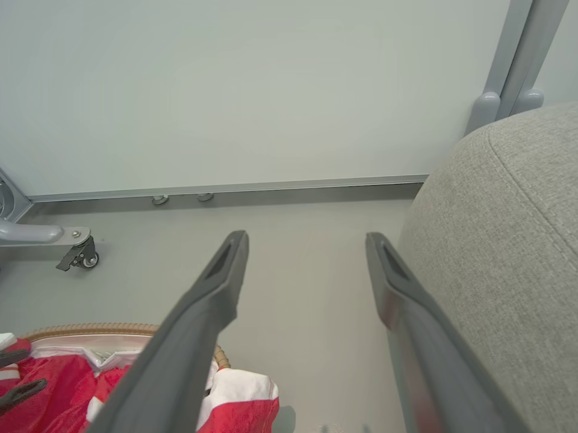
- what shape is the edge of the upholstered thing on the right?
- it's rounded and curved.
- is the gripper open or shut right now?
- the gripper is open.
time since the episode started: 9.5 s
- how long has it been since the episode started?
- it's been 9.5 s since the episode started.
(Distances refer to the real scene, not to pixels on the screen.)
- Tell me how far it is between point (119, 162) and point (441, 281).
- 597mm.
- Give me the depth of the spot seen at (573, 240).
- 140mm.
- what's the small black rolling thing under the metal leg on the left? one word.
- caster
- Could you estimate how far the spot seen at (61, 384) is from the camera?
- 311mm.
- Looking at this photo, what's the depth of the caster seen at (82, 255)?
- 563mm.
